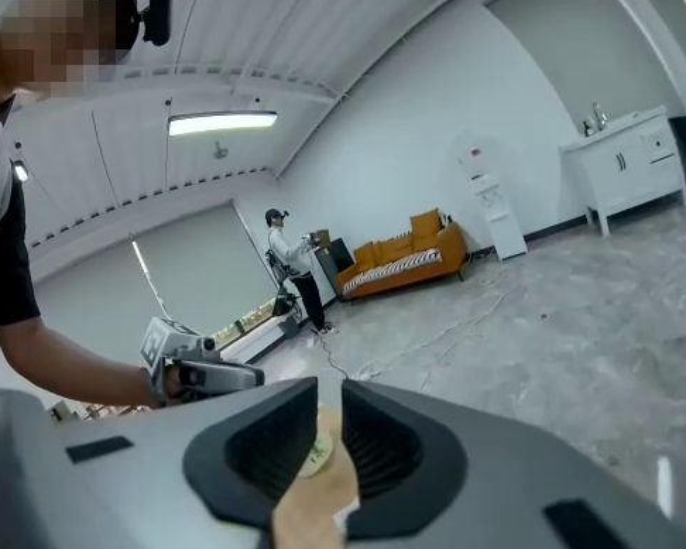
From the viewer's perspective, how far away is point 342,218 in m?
3.38

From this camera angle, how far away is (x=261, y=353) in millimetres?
3047

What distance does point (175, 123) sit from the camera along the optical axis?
1.25m

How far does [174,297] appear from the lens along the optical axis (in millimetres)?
2499

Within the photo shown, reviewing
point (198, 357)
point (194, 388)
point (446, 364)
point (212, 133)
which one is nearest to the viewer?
point (194, 388)

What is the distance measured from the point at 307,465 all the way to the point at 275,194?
411.9cm

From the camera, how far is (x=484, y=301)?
150.3 cm

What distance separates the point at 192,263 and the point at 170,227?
676 mm

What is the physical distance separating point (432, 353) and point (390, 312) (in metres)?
1.00

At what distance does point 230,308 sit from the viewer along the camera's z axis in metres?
2.99

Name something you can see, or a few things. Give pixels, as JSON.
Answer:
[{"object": "pack", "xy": [315, 453]}]

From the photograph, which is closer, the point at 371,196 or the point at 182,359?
the point at 182,359

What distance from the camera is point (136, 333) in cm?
206.7

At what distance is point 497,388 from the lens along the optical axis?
2.612 ft

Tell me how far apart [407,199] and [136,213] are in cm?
370.8

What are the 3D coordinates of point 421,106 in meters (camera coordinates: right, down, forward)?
(0.909, -1.901, 2.003)

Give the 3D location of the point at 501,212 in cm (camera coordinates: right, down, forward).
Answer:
(154.0, -60.2, 178.0)

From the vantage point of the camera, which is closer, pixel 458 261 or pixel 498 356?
pixel 498 356
